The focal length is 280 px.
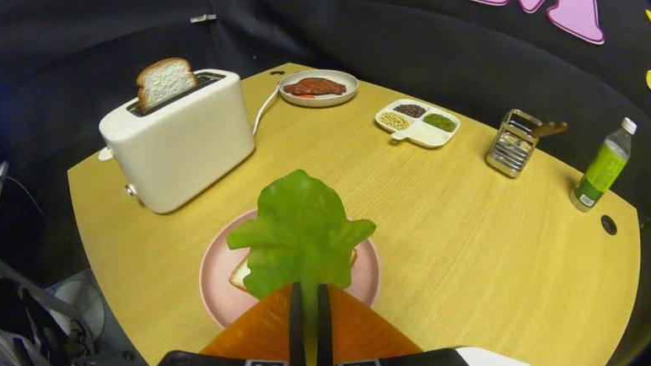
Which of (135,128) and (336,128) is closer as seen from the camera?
(135,128)

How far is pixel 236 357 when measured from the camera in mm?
74

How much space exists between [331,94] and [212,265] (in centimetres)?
53.6

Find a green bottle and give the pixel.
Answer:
[603, 165]

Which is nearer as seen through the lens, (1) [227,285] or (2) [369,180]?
(1) [227,285]

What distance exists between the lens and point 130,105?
1.040 ft

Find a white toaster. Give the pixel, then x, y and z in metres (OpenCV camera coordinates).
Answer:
[179,139], at (-0.195, -0.066, 0.329)

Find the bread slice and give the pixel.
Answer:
(239, 276)

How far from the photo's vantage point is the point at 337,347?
0.278 feet

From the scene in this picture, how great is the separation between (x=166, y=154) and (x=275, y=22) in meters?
0.79

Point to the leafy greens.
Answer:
[300,232]

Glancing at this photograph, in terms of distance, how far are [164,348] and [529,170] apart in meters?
0.66

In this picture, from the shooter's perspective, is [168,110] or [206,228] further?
[206,228]

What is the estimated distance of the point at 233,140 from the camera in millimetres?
416

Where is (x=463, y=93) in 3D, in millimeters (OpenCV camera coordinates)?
(349, -257, 601)

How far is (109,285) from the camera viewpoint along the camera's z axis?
0.913 ft

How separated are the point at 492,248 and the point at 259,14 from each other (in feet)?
3.54

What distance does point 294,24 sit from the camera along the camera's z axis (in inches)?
30.56

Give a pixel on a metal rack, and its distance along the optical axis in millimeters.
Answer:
(514, 143), 405 millimeters

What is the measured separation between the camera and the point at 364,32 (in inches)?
25.88

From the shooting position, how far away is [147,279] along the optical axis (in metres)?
0.29

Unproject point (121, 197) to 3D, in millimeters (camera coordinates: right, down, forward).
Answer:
(-374, 33, 407)
